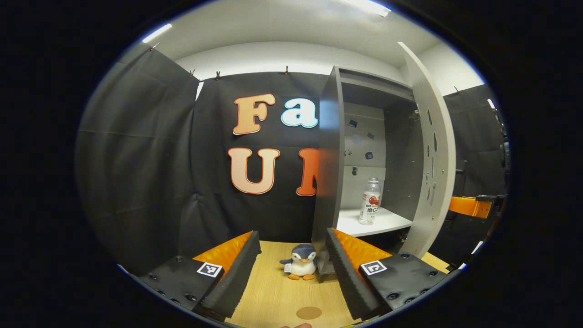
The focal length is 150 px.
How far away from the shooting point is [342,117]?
37.0cm

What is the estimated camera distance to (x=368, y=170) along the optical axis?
662 millimetres

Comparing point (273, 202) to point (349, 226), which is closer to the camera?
point (349, 226)

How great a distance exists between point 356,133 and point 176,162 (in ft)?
3.474

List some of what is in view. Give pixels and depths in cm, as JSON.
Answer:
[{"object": "bottle", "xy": [370, 200], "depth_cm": 45.3}]

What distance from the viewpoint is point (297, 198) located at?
839 mm

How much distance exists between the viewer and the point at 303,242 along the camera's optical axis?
84.8cm

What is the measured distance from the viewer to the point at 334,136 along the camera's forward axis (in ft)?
1.422

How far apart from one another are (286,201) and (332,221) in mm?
483

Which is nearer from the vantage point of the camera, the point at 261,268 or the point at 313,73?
the point at 261,268

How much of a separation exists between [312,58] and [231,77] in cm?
74.9

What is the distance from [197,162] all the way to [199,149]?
0.098 meters

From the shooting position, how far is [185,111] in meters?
0.748

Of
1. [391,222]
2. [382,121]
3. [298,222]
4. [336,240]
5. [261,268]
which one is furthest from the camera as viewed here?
[298,222]

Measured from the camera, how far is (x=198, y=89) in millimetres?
832

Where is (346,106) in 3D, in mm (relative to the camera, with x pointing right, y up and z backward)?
(303, 359, -681)

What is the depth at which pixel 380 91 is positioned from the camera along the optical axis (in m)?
0.410

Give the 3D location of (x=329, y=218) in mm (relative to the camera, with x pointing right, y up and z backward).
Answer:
(124, -189, -416)
